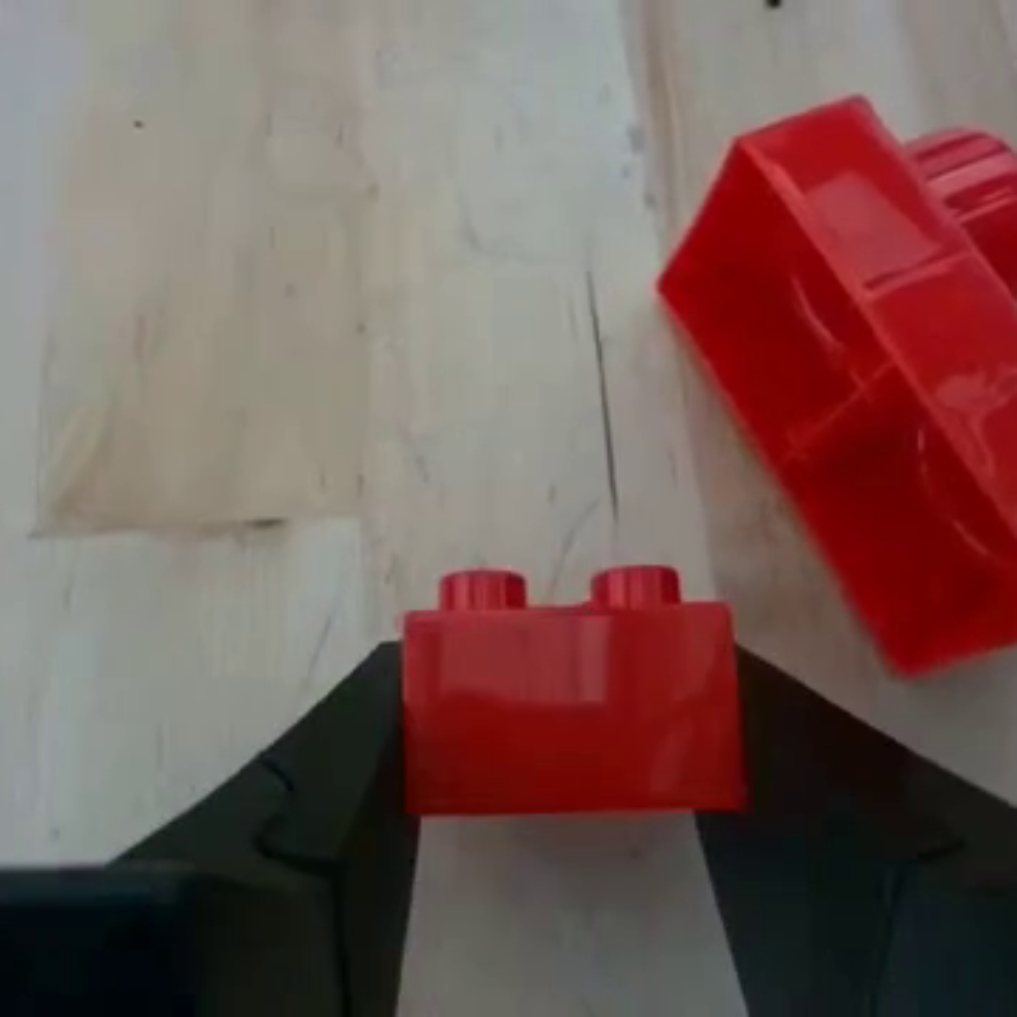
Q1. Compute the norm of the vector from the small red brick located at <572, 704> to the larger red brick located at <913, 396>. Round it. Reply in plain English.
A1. That's roughly 0.05 m.

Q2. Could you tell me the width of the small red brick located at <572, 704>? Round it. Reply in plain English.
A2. I'd estimate 0.02 m.

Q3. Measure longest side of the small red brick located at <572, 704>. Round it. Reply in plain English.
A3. About 0.03 m.

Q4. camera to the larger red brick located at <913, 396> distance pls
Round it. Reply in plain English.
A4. It's roughly 0.10 m from the lens.

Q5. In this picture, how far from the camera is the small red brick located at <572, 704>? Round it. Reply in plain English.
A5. That's 0.08 m.

